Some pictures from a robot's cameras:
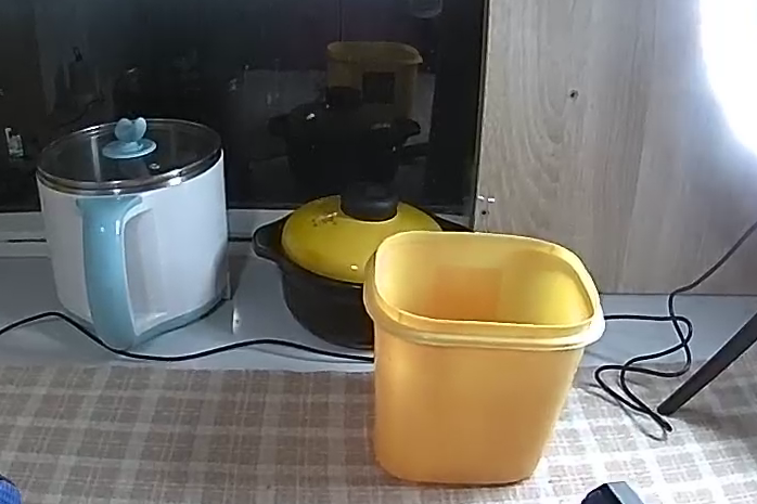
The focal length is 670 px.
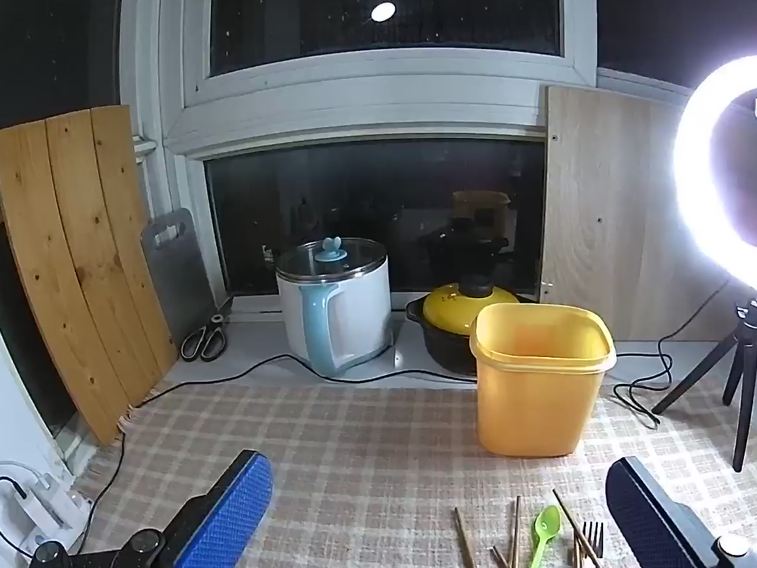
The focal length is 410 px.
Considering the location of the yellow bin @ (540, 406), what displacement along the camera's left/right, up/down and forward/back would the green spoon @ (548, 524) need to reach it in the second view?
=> 0.2 inches left; 4.5 inches up; 1.3 inches forward
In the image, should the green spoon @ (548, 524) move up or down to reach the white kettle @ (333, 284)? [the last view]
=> up
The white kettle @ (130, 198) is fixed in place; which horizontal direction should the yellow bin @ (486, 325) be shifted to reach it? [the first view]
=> left
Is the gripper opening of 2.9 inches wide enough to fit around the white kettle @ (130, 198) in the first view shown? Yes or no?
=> no
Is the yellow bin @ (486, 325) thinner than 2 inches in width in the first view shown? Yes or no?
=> no
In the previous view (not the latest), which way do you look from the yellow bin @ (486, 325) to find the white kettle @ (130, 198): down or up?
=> up
